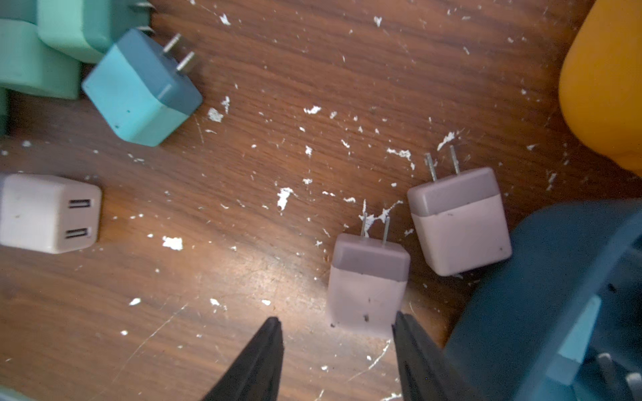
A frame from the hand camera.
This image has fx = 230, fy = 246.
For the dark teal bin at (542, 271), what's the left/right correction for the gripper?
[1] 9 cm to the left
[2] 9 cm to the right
2
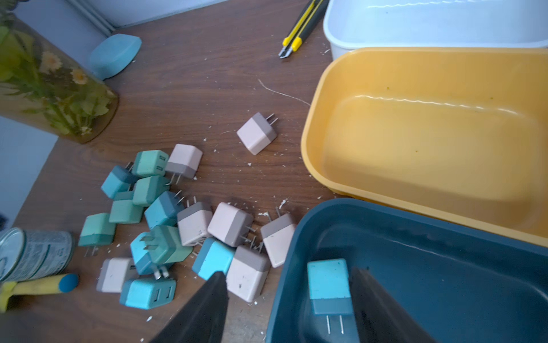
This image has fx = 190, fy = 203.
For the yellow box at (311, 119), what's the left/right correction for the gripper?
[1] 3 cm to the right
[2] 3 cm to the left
1
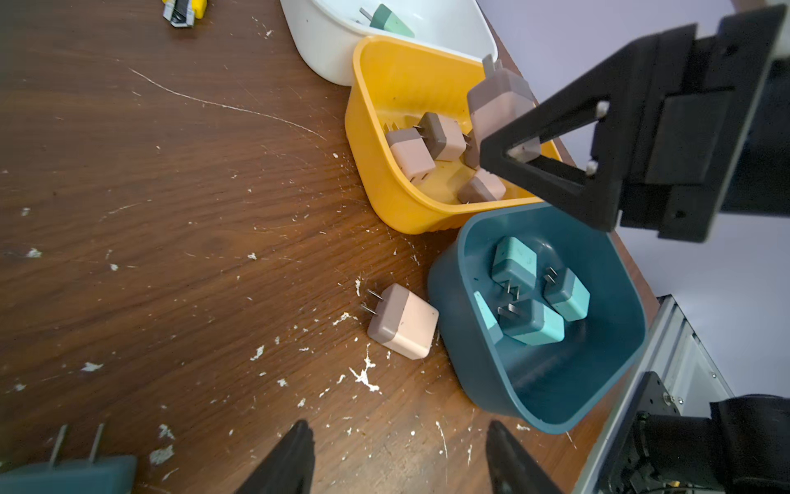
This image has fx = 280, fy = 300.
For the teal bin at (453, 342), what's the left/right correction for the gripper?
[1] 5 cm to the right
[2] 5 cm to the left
1
